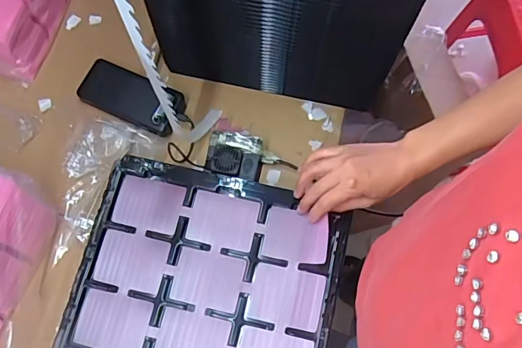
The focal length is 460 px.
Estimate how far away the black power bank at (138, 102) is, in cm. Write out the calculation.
Edge pixels: (85, 76), (183, 117)
Real size ≈ 16.6 cm
Size in pixels = √((183 - 85)² + (117 - 76)²) = 106 px
Distance from the camera = focal length × real size / size in pixels = 460 × 16.6 / 106 = 72.0 cm
